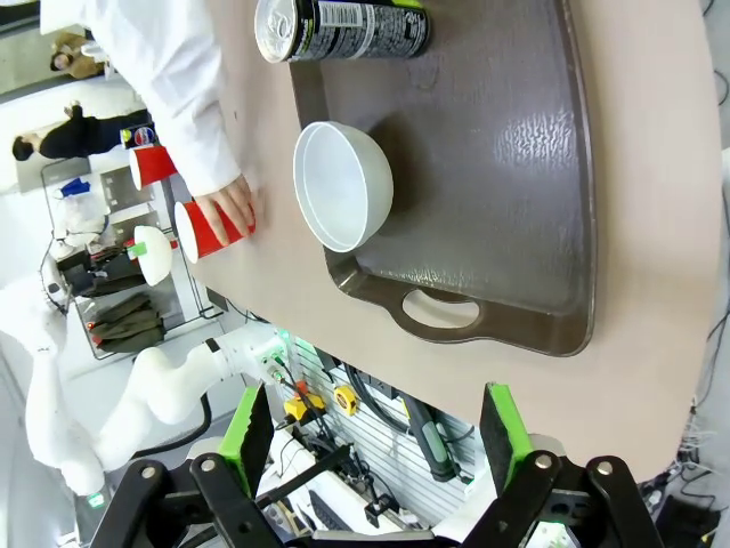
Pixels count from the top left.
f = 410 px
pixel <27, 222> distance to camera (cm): 300.2
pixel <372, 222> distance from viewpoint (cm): 32.4
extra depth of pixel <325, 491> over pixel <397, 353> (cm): 64.2
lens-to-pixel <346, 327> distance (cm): 51.5
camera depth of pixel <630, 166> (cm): 19.9
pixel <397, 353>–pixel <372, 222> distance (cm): 17.8
